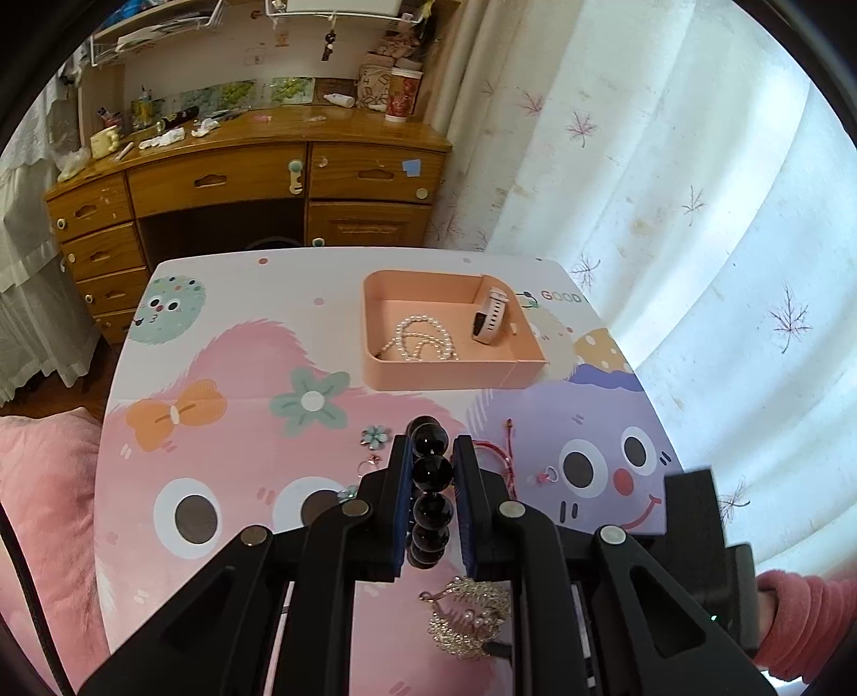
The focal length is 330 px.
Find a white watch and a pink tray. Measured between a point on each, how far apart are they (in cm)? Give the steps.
White watch: at (490, 316), depth ≈ 33.8 cm
Pink tray: at (374, 370), depth ≈ 28.5 cm
Offset across the image ≈ 12.5 cm
Depth offset = 33.8 − 28.5 = 5.3 cm
Straight-line distance = √(offset across the image² + depth offset²) = √(12.5² + 5.3²) = 13.6 cm
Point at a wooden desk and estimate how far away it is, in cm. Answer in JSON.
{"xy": [240, 182], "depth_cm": 60.7}
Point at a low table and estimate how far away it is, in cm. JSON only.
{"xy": [230, 300], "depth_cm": 33.2}
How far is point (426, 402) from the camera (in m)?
0.315
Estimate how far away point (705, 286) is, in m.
0.289
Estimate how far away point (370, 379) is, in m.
0.300
